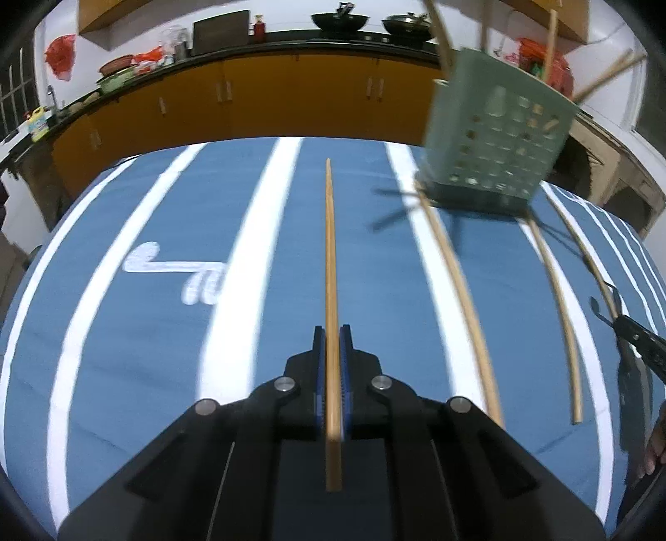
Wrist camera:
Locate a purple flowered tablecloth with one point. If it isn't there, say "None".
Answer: None
